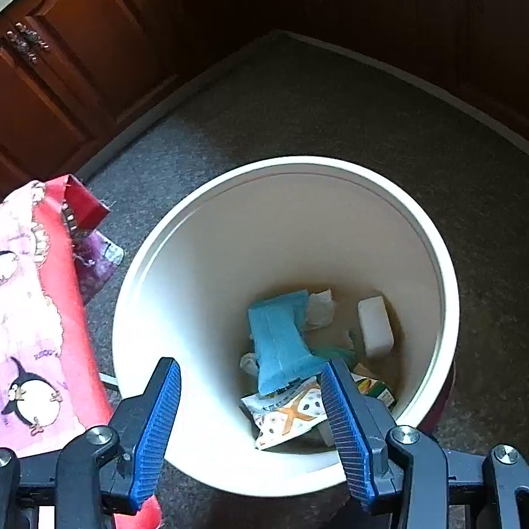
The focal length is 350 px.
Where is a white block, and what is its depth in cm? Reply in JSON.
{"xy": [371, 310], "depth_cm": 40.1}
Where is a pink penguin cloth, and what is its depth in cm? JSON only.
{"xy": [5, 322], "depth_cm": 23.3}
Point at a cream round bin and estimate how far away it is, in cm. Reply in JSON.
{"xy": [272, 224], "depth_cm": 36.2}
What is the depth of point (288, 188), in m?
0.32
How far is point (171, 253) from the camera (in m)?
0.34
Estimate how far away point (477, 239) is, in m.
0.64
